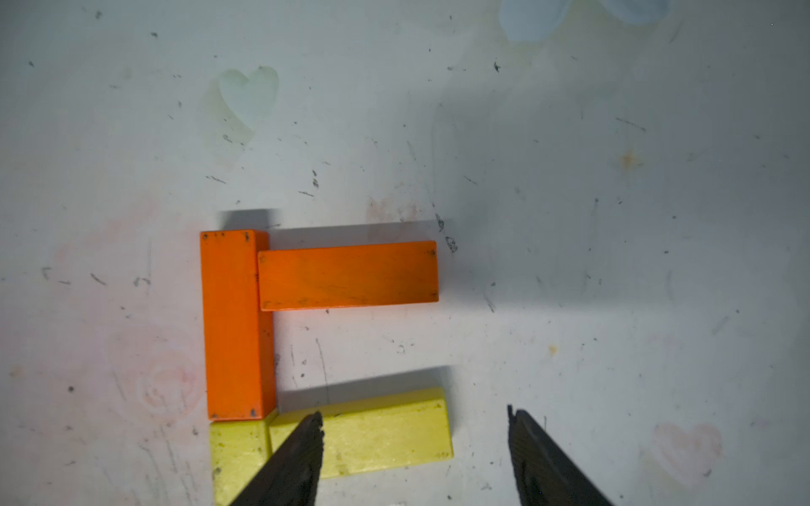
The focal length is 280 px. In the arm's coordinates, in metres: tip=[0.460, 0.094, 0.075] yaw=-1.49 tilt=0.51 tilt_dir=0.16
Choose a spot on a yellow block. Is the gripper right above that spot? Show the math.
Yellow block: at (392, 431)
Going straight down, the gripper lands at: (415, 367)
Error right in the image ~ -0.011 m
Error up in the image ~ -0.025 m
Image right, in the arm's axes = (cos(yaw), sin(yaw)) = (cos(-1.49), sin(-1.49)) = (0.081, -0.997)
Image up, in the arm's axes = (-sin(yaw), cos(yaw)) = (0.997, 0.081)
Move = error right * image right + error up * image up = -0.011 * (0.081, -0.997) + (-0.025) * (0.997, 0.081) = (-0.026, 0.009) m
Target = tip + move = (0.460, 0.094) + (-0.026, 0.009) = (0.434, 0.103) m
Length of the move = sqrt((-0.026)**2 + 0.009**2) = 0.028 m
Lined up (within 0.02 m)? 0.028 >= 0.02, so no
